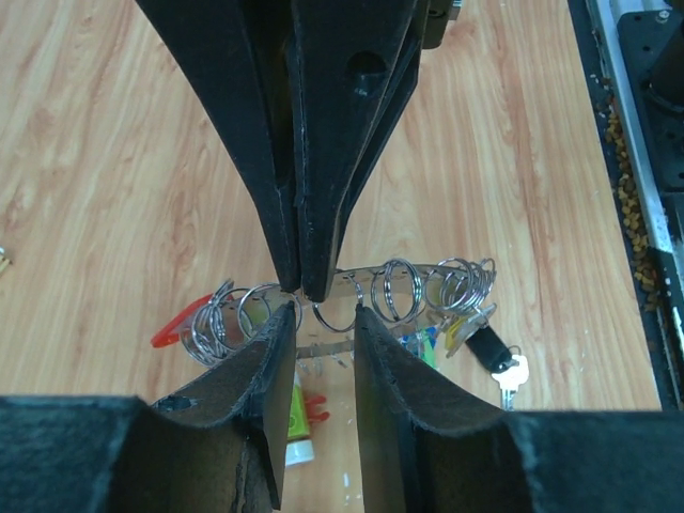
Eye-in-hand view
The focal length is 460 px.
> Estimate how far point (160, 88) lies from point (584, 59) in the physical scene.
43.9 centimetres
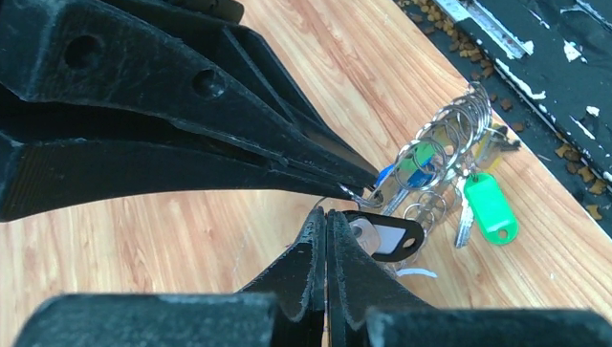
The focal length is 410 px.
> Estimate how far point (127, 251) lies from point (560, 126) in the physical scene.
43.3 centimetres
